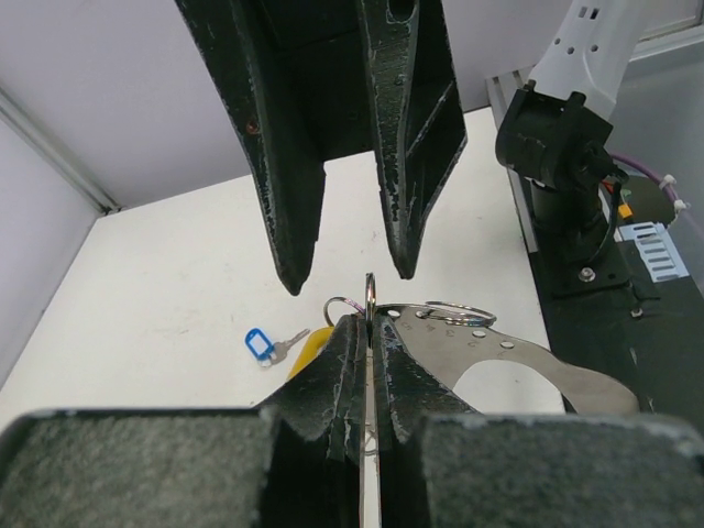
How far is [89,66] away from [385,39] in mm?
766

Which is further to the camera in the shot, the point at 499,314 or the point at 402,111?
the point at 499,314

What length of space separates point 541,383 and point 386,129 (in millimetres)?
327

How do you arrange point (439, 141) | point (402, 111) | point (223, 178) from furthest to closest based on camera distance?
point (223, 178), point (439, 141), point (402, 111)

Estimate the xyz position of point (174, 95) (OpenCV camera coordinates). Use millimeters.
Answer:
(-280, -267, 771)

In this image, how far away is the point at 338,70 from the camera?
0.611 feet

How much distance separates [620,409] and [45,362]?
0.69 metres

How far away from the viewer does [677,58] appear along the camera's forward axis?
59.9cm

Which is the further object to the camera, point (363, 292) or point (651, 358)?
point (363, 292)

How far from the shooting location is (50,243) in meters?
0.81

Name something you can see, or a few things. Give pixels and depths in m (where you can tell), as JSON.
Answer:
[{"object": "blue tag", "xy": [259, 344], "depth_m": 0.535}, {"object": "keyring", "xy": [370, 290]}]

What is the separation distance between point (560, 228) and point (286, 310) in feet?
1.02

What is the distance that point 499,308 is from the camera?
45.5 cm

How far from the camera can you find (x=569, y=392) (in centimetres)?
37.2

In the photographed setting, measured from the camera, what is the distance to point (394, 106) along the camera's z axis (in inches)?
5.74

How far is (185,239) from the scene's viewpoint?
73.0 cm

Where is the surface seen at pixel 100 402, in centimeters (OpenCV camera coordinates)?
(-29.5, 16.3, 57.2)

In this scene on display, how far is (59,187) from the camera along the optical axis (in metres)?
0.86
